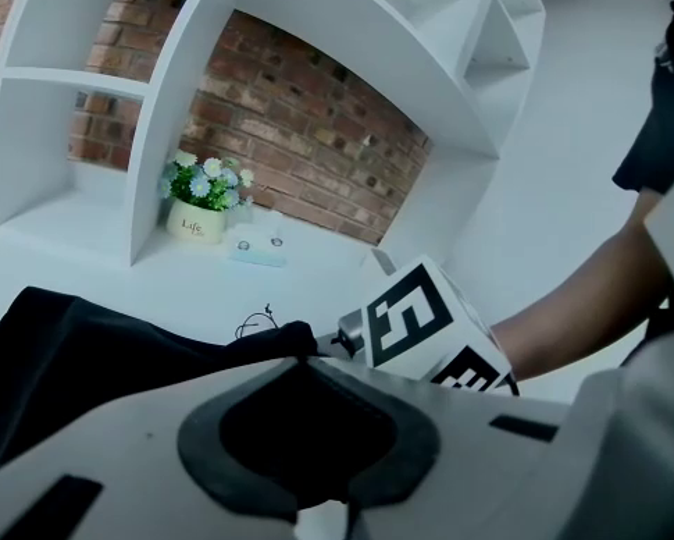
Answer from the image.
more distant: pixel (177, 93) or pixel (193, 269)	pixel (193, 269)
camera depth of pixel (350, 123)	54.7 centimetres
pixel (488, 167) distance from lens	50.6 centimetres
